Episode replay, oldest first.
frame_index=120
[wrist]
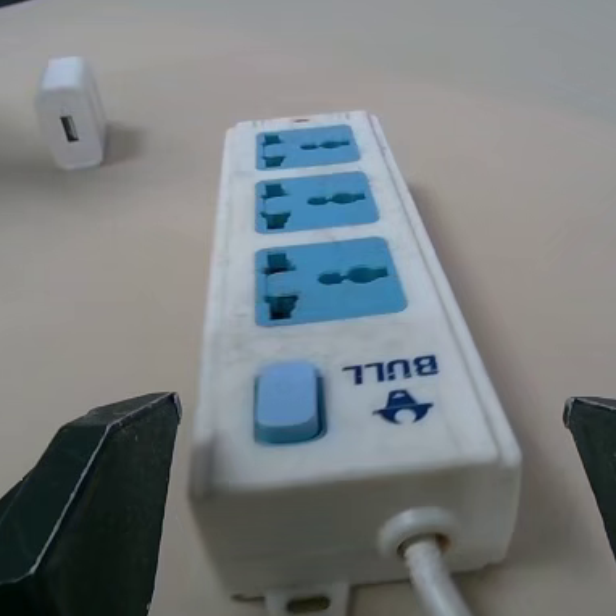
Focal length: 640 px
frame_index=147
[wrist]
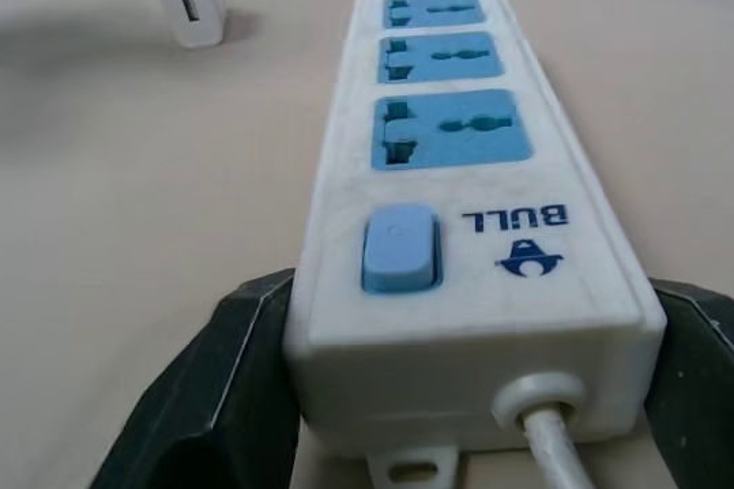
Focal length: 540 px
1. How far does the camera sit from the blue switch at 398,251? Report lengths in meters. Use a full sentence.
The blue switch at 398,251 lies at roughly 0.082 m from the camera.
